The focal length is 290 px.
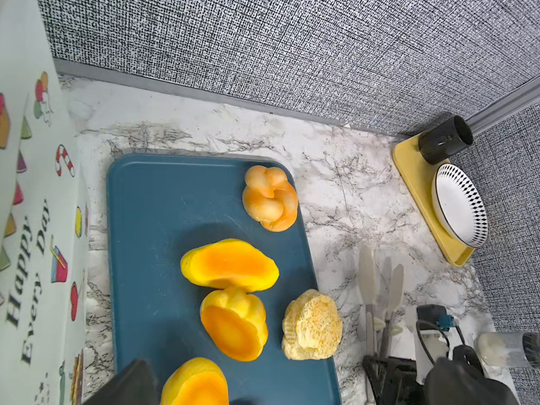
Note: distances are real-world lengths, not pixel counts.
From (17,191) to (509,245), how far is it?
35.34 inches

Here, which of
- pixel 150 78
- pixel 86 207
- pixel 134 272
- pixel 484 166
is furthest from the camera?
pixel 484 166

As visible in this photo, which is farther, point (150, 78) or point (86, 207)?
point (150, 78)

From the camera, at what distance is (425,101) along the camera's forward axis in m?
0.64

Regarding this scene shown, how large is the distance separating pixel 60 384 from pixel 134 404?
0.18 meters

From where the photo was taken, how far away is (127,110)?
0.40 meters

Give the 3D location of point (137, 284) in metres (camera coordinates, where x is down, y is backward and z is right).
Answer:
(0.089, -0.334, -0.151)

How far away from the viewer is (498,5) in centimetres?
44.3

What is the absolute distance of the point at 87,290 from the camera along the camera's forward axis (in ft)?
1.03

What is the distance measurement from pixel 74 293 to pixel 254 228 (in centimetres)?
23.6

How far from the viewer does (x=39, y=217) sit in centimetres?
17.2

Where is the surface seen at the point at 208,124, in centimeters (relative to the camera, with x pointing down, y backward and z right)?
(-11.4, -45.4, -9.4)

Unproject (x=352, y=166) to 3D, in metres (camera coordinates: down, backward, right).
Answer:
(-0.068, -0.581, 0.172)

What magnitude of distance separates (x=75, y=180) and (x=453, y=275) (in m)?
0.72

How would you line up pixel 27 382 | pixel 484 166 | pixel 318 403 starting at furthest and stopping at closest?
pixel 484 166 > pixel 318 403 > pixel 27 382

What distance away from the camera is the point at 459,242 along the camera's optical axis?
669 millimetres

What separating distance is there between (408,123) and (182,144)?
0.56 m

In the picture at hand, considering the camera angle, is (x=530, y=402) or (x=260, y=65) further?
(x=530, y=402)

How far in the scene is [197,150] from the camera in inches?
16.93

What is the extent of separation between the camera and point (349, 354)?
0.44 metres

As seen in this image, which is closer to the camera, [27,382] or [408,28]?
[27,382]

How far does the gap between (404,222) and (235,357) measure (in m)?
0.45

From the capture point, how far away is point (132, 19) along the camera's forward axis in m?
0.38
